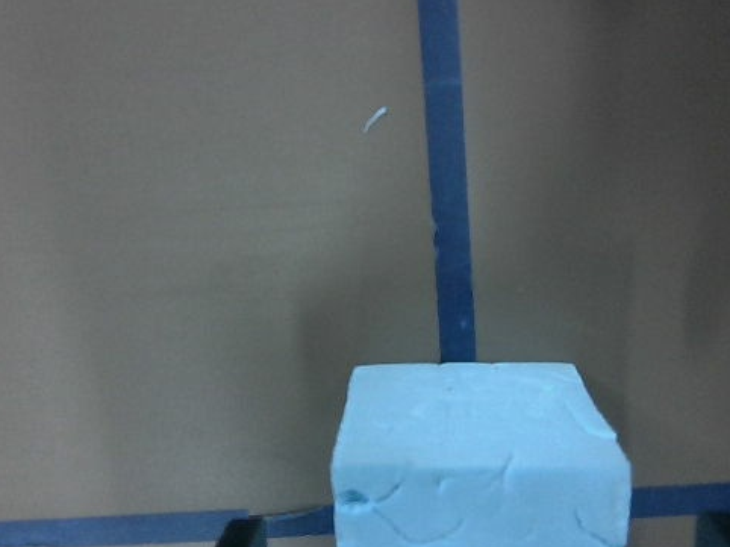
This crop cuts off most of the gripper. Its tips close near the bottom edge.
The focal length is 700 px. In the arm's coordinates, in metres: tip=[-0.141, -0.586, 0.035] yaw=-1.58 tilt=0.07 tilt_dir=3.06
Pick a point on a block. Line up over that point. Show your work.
Block: at (480, 476)
Going straight down, the gripper lands at: (476, 530)
Offset right in the picture ~ 0.000 m
Offset up in the picture ~ 0.023 m
Picture right, in the arm's axes = (cos(yaw), sin(yaw)) = (cos(-1.58), sin(-1.58)) = (-0.009, -1.000)
Picture up, in the arm's axes = (-sin(yaw), cos(yaw)) = (1.000, -0.009)
Move = offset right * picture right + offset up * picture up = 0.000 * (-0.009, -1.000) + 0.023 * (1.000, -0.009) = (0.023, 0.000) m
New position = tip + move = (-0.141, -0.586) + (0.023, 0.000) = (-0.118, -0.586) m
Distance to move = sqrt(0.023**2 + 0.000**2) = 0.023 m
Lined up to begin with (within 0.02 m)? 0.023 >= 0.02, so no
